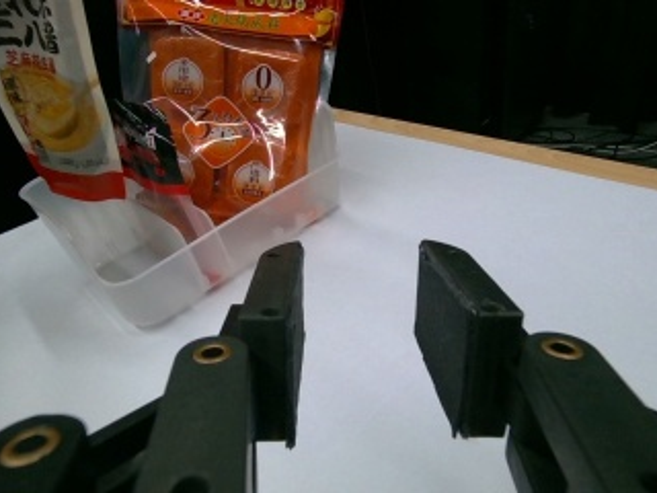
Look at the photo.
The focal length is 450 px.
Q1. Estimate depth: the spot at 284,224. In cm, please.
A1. Maybe 37.4 cm.

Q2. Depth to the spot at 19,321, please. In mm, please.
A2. It's 358 mm away.

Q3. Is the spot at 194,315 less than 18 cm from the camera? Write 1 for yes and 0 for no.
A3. 0

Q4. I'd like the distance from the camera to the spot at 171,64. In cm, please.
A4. The camera is 37.2 cm from the spot at 171,64.

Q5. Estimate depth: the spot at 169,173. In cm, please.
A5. It's roughly 29.7 cm from the lens.

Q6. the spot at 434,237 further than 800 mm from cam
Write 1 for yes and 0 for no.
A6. 0

